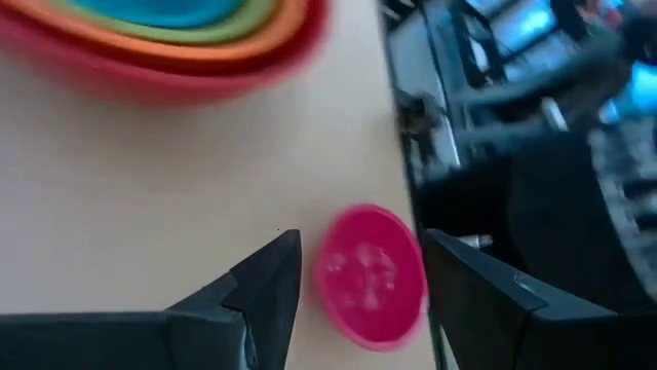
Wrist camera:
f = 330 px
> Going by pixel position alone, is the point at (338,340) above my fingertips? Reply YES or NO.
NO.
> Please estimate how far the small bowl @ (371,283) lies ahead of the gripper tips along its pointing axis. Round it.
~16 centimeters.
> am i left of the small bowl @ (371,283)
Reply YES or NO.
YES.
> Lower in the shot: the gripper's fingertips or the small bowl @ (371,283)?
The small bowl @ (371,283).
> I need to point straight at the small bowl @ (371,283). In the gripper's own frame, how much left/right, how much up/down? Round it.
Right by 3 centimeters, down by 13 centimeters.
